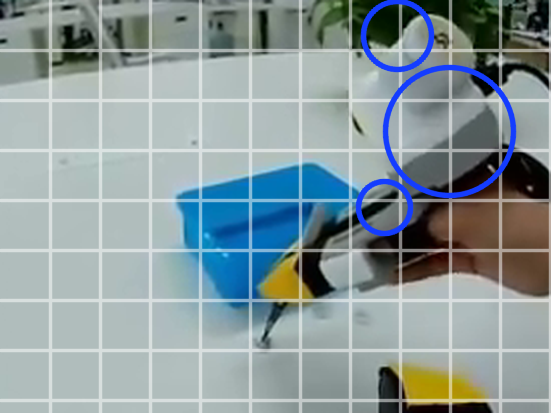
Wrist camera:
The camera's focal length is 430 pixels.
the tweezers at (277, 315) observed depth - 34.3 cm.
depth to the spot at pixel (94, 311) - 32.6 cm.
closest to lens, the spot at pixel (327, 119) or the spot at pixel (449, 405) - The spot at pixel (449, 405).
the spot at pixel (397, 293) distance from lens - 38.1 cm.
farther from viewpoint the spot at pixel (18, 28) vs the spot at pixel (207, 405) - The spot at pixel (18, 28).
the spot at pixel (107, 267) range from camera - 37.6 cm.
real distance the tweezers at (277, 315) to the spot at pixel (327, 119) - 49.6 cm.
